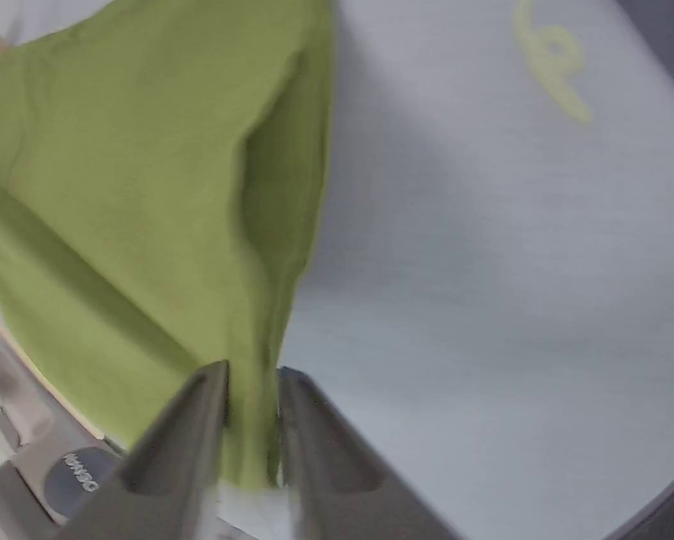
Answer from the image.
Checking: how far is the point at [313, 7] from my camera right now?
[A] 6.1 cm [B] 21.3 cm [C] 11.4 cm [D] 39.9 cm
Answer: [C] 11.4 cm
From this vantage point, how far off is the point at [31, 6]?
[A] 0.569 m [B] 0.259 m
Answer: [B] 0.259 m
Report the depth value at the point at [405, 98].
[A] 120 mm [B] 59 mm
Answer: [A] 120 mm
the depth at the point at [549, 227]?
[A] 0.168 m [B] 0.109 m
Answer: [B] 0.109 m
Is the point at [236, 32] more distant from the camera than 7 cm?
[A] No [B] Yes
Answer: [B] Yes
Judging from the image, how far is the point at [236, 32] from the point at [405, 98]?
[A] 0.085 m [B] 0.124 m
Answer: [A] 0.085 m
